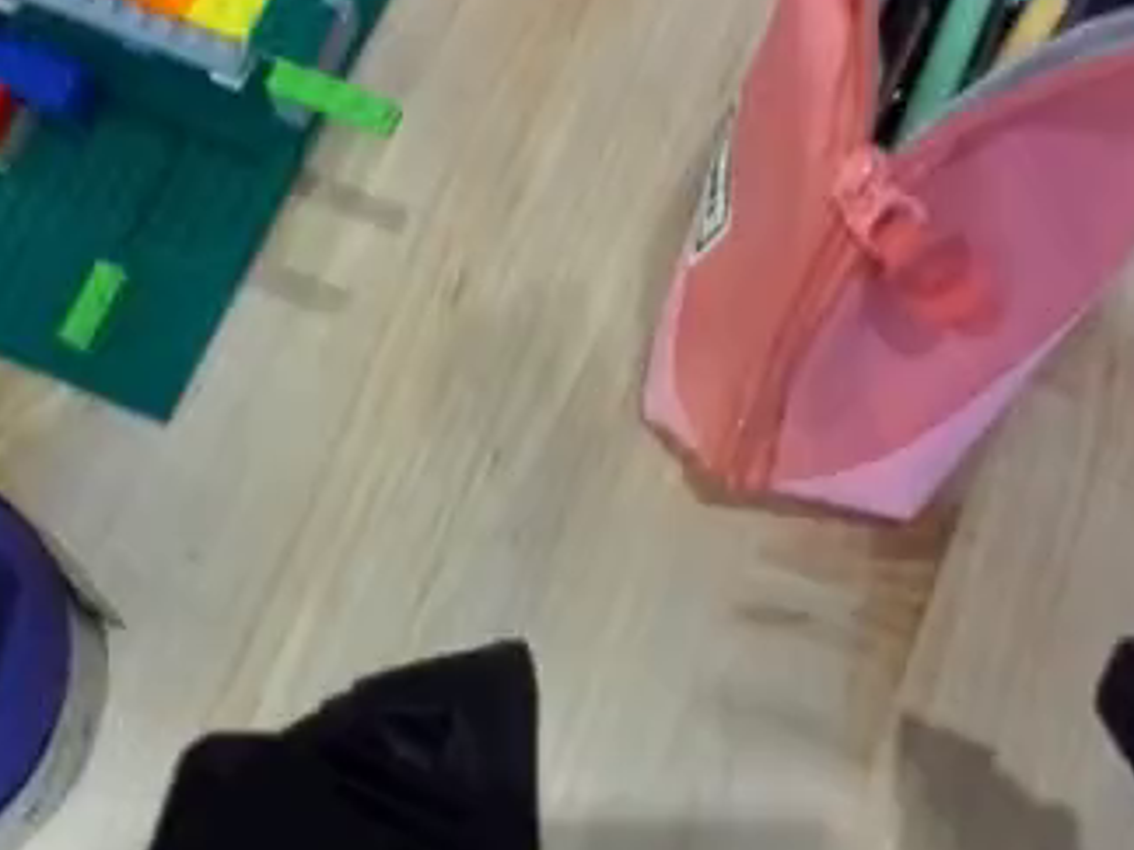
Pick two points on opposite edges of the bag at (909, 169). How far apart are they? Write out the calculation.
Physical size ≈ 9.5 cm
Opposite edges: (739, 103), (1128, 254)
Apparent size = √((1128 − 739)² + (254 − 103)²) = 417 px
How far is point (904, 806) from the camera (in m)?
0.311
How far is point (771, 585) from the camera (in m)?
0.326
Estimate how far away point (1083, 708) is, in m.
0.317
